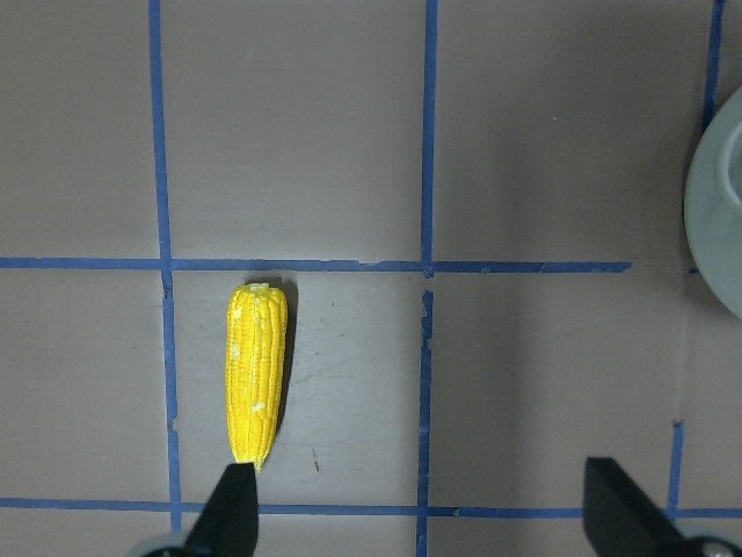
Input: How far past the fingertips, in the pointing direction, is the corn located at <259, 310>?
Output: around 0.291 metres
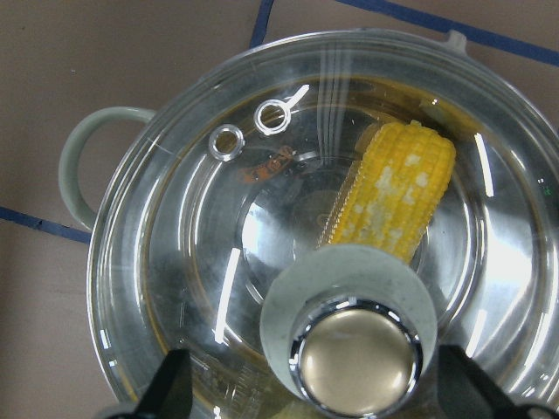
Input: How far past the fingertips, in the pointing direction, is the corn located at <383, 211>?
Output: around 0.072 metres
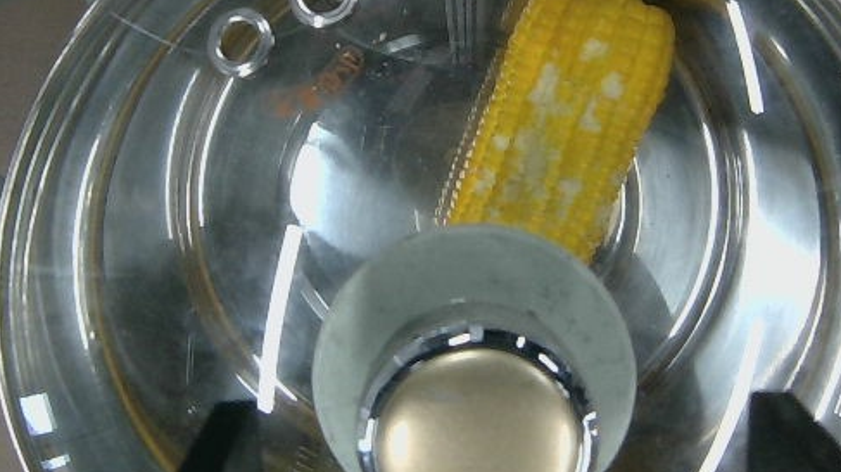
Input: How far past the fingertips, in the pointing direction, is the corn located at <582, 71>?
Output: around 0.081 metres
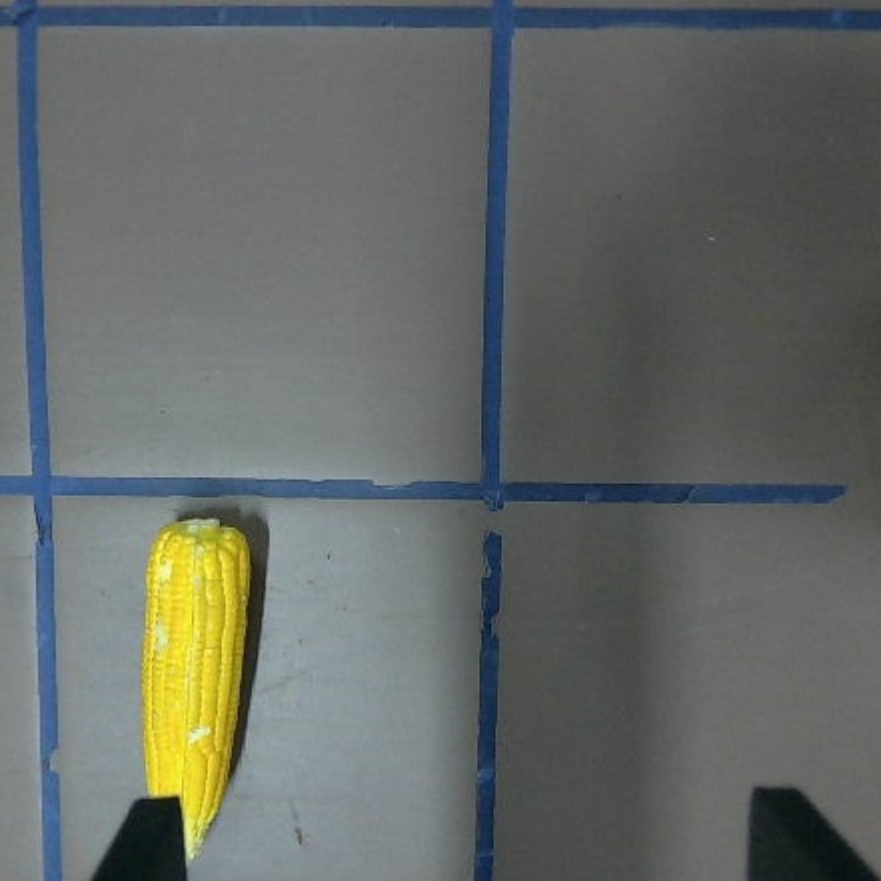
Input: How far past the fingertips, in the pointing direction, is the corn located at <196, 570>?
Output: around 0.287 metres
